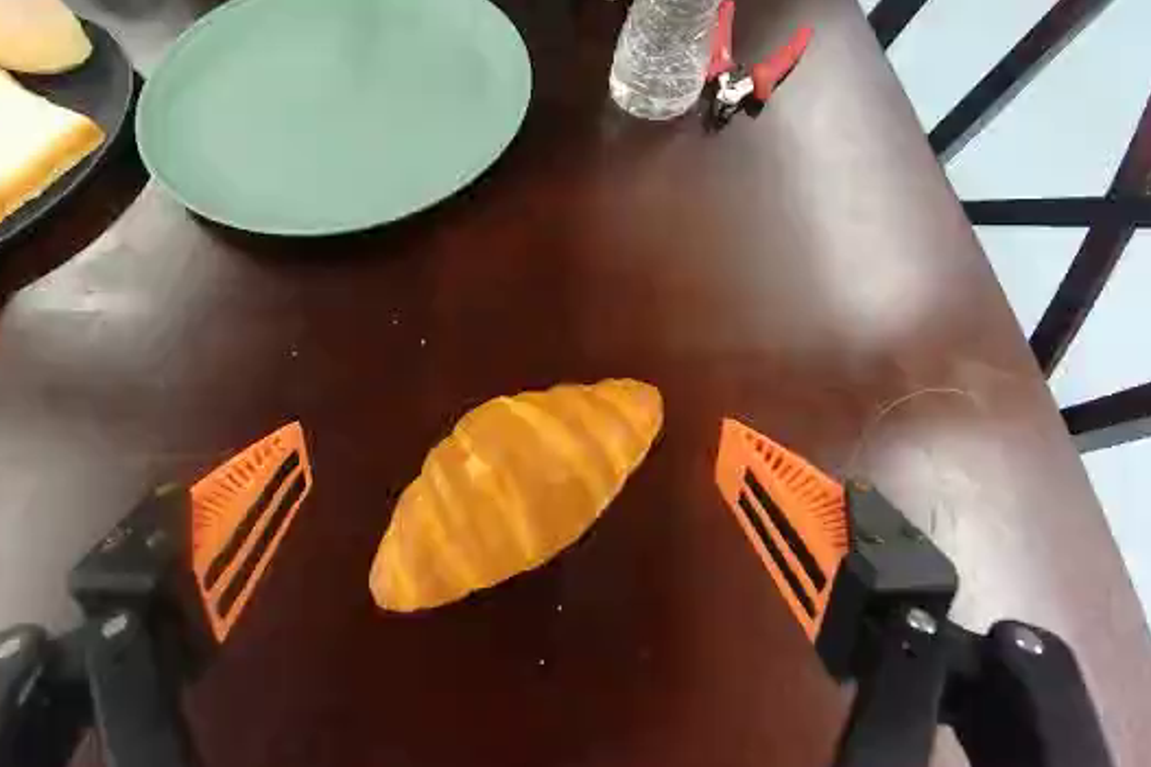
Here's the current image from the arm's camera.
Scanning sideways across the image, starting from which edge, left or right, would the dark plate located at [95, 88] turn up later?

right

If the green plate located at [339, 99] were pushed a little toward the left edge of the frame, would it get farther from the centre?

yes

